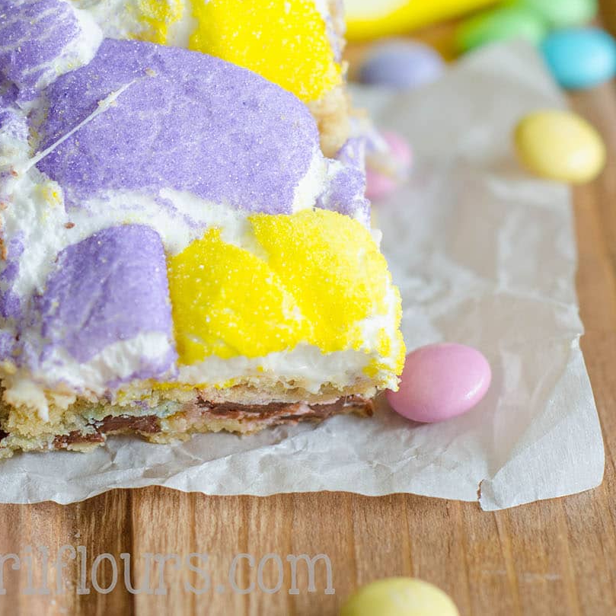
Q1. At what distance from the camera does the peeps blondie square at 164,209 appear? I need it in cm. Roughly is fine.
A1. 23 cm.

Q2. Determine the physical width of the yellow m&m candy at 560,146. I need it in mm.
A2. 14 mm.

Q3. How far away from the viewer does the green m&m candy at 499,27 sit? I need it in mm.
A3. 315 mm.

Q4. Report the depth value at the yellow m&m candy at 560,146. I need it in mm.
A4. 283 mm.

